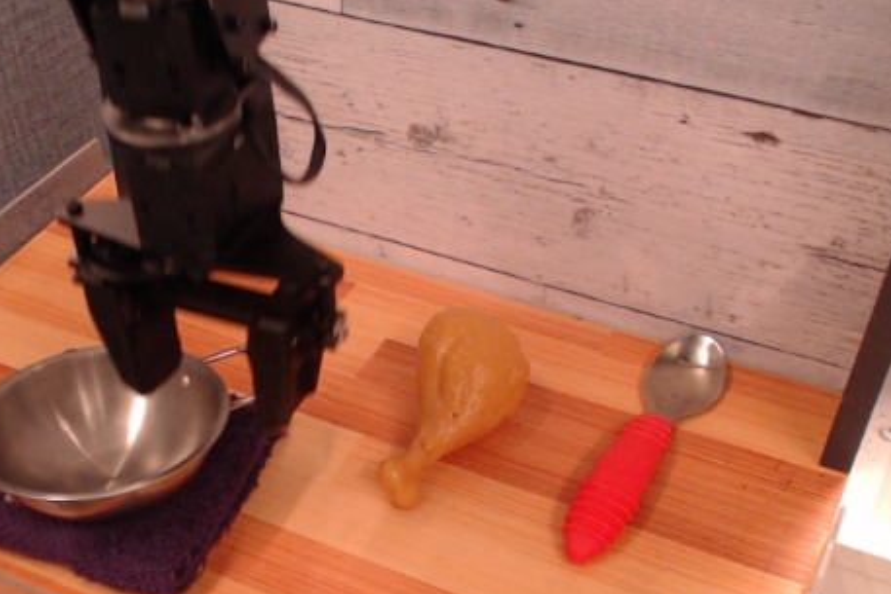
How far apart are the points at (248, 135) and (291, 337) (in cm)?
6.3
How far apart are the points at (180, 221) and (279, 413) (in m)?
0.07
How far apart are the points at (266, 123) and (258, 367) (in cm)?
7.7
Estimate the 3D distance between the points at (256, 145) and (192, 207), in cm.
3.3
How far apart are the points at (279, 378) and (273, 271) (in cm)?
3.7
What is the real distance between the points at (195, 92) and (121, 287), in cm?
8.5
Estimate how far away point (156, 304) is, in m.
0.42
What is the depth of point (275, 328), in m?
0.37
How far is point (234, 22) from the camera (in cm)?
33.0
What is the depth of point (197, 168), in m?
0.35
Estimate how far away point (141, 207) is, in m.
0.36
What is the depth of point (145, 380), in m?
0.42
